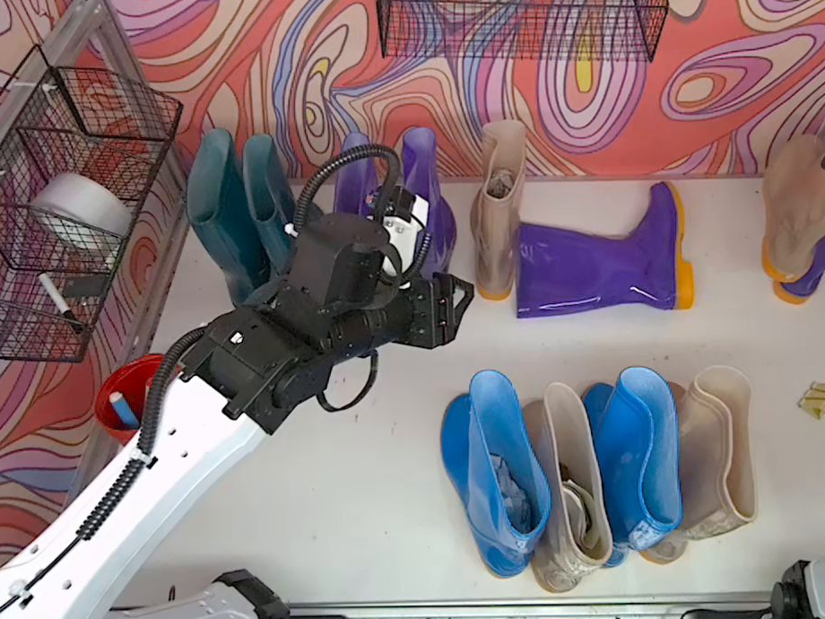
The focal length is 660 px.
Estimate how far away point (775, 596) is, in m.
0.697
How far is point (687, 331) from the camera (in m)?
1.011
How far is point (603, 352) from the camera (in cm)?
100.5
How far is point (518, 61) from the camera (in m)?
1.093
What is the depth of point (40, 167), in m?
0.804
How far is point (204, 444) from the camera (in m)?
0.432
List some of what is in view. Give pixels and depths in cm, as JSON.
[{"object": "yellow paper clips", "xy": [821, 400], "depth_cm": 93.1}, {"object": "grey tape roll in basket", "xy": [83, 198], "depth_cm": 74.9}]
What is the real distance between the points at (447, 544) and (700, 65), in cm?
83.0
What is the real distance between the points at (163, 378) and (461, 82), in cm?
78.5
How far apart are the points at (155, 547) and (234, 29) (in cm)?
83.6
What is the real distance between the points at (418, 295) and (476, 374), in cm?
13.2
